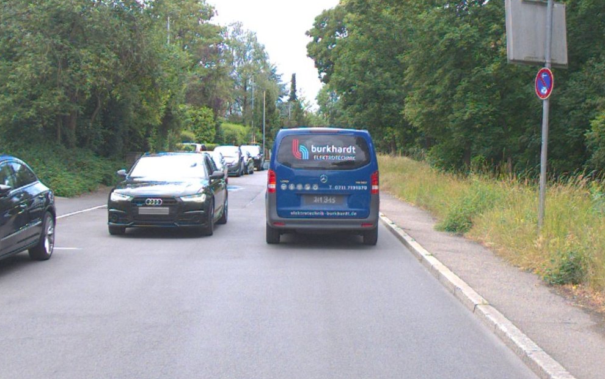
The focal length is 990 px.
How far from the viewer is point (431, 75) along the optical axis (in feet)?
130

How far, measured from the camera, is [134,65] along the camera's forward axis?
38439mm

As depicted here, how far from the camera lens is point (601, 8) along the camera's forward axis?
114 feet

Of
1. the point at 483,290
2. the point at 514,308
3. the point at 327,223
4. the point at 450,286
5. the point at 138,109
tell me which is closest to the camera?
the point at 514,308

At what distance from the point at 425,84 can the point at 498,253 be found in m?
25.5

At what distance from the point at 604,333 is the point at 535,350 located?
3.78ft

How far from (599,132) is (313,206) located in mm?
17259

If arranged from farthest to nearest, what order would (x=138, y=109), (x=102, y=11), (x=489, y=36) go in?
(x=138, y=109) > (x=489, y=36) > (x=102, y=11)

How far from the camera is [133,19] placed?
110 feet

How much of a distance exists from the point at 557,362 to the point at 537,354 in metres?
0.28

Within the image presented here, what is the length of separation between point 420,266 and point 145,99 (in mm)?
28862

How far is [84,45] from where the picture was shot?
1291 inches

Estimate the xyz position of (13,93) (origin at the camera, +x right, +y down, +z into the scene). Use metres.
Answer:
(-8.58, -2.72, 29.54)

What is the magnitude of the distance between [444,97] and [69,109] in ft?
48.3

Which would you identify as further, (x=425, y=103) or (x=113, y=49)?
(x=425, y=103)

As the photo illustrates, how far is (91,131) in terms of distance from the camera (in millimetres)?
35096

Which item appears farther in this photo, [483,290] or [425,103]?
[425,103]

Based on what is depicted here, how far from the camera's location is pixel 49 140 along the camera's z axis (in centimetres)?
3217

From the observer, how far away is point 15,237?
11.8 m

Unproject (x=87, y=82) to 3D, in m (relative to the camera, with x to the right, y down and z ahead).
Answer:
(-6.68, -3.16, 30.77)

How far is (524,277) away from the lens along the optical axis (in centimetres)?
1173

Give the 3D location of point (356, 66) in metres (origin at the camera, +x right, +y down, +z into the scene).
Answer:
(2.99, -6.47, 54.17)

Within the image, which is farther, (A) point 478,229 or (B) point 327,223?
(A) point 478,229
